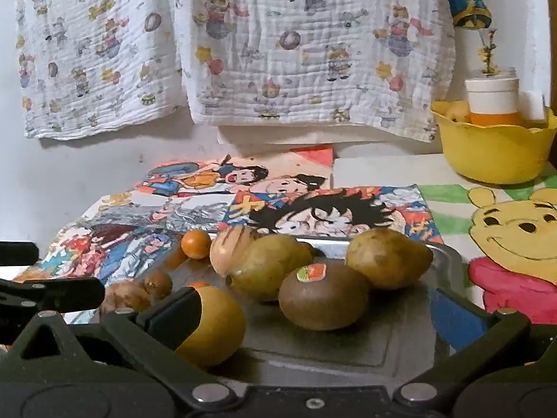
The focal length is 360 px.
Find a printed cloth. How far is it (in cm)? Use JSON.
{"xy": [240, 0], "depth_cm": 52.9}
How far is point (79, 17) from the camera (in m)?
0.559
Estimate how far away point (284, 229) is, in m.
0.429
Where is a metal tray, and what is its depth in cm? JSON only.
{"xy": [410, 345], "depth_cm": 23.3}
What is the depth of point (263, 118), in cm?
60.0
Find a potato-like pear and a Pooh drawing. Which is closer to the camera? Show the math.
Potato-like pear: pixel (387, 258), depth ≈ 26.9 cm
Pooh drawing: pixel (549, 252), depth ≈ 31.6 cm
Depths: 26.9 < 31.6
Answer: potato-like pear
